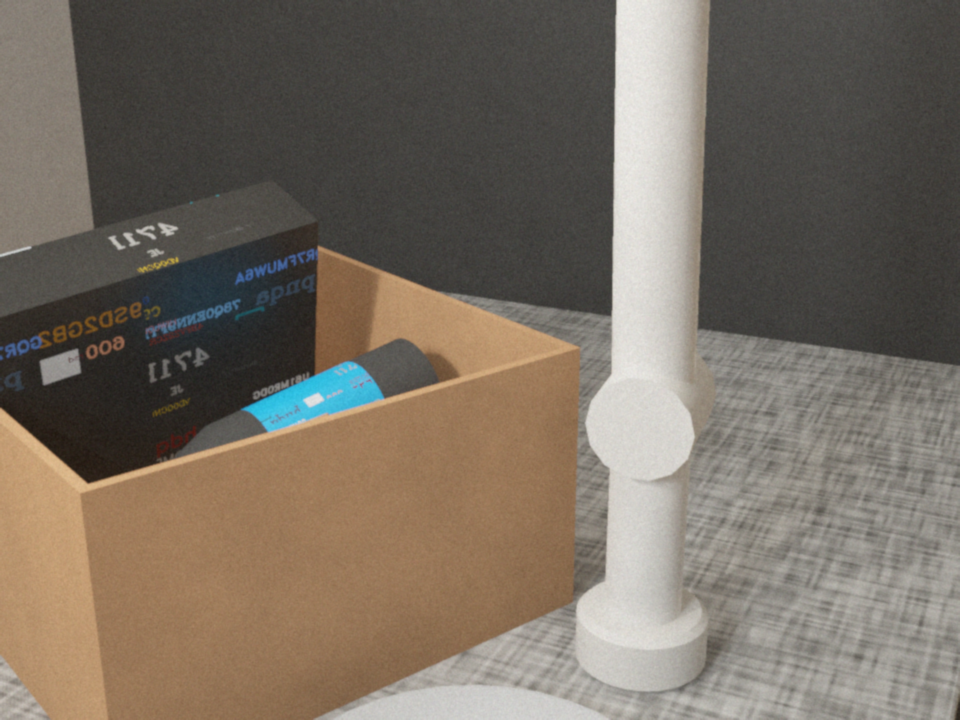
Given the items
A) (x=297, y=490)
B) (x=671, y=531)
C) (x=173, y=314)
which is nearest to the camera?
(x=297, y=490)

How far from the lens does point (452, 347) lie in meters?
0.817

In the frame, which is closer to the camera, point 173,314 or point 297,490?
point 297,490

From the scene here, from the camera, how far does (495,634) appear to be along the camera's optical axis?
748mm

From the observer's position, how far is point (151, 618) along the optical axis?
1.941 ft

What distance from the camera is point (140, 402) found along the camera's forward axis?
2.525 ft

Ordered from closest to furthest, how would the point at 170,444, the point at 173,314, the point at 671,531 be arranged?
1. the point at 671,531
2. the point at 173,314
3. the point at 170,444

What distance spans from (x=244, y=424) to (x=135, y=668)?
0.174m

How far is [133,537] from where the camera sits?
1.882 feet

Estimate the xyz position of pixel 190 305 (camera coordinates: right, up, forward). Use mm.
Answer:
(-174, 33, 752)

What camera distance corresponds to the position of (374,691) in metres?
0.698

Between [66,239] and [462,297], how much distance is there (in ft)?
2.230

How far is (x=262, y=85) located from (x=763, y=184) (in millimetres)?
576

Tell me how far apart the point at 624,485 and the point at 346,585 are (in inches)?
6.20

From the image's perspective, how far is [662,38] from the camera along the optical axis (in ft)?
1.923

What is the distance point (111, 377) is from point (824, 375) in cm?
67.6

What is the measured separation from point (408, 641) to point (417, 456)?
11.2cm

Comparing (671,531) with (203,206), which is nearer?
(671,531)

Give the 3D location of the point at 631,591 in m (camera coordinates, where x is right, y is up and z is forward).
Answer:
(0.083, -0.128, 0.690)

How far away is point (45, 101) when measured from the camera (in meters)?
3.158

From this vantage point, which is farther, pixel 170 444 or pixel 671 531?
pixel 170 444

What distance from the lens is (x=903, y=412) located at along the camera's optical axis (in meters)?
1.072

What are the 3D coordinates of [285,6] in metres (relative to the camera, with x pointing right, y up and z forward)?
(-0.212, 0.386, 1.366)
